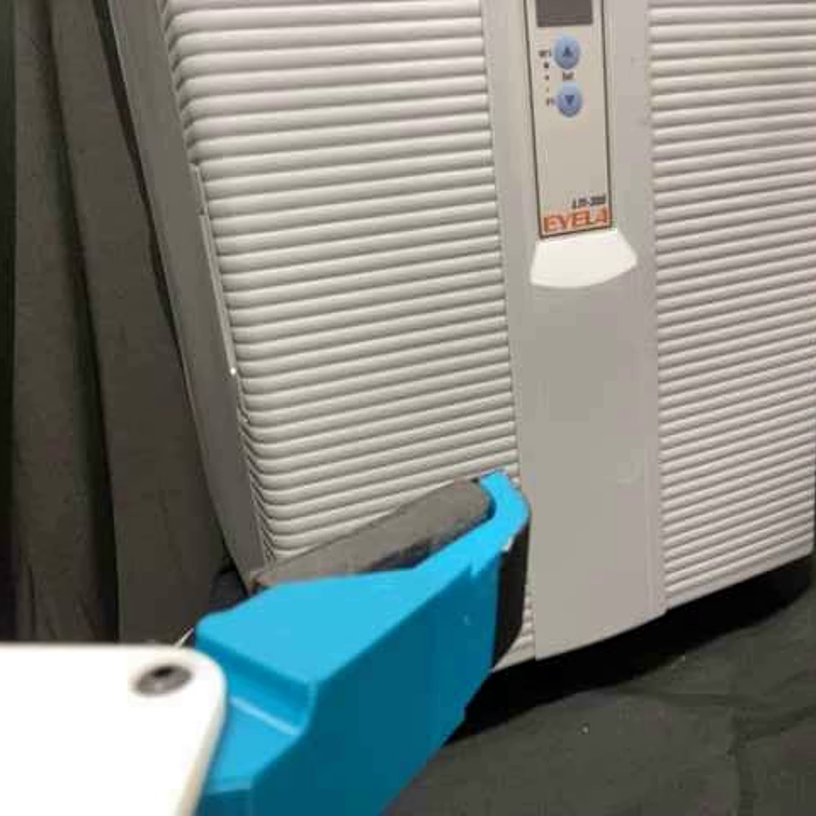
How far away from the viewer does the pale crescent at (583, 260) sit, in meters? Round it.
0.33 meters
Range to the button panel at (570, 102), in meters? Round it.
0.31 meters
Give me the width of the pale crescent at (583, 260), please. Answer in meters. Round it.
0.02 meters
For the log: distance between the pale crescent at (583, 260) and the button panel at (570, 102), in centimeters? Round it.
6 centimeters
